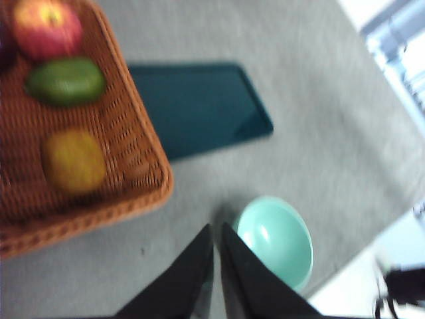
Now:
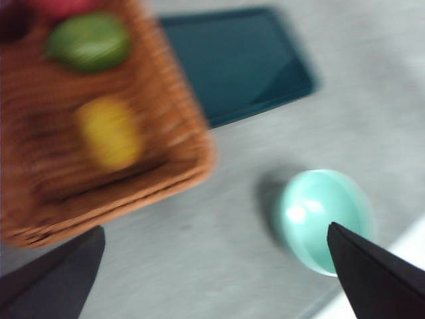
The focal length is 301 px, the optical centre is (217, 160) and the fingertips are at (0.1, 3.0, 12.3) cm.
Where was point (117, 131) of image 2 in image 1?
[85, 157]
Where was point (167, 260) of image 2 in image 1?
[120, 282]
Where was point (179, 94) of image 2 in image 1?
[148, 127]
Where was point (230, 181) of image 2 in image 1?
[188, 209]
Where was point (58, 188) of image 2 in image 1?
[19, 209]
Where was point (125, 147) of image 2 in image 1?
[90, 172]
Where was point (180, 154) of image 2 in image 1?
[143, 180]
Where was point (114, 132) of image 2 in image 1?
[82, 158]
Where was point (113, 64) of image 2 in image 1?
[87, 101]
